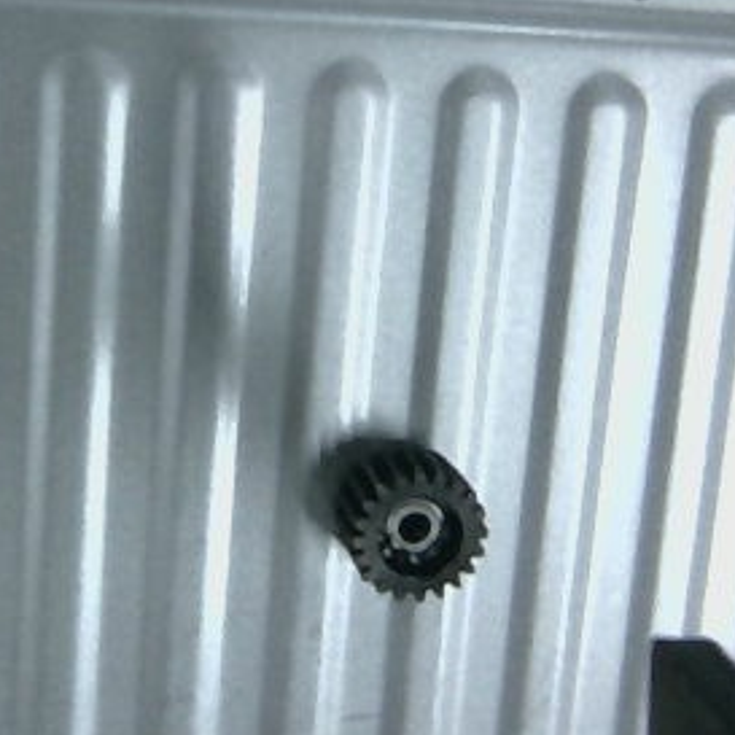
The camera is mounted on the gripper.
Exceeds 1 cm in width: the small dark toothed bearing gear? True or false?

True.

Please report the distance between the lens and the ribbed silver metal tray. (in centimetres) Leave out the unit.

19.1

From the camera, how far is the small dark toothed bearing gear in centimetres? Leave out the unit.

19.7

